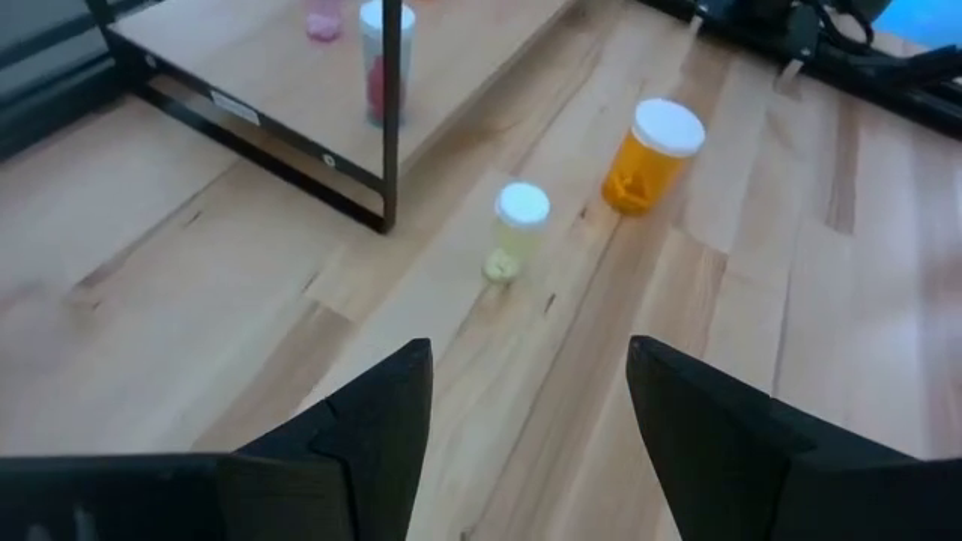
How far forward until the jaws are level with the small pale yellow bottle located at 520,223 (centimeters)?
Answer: About 13.6 cm.
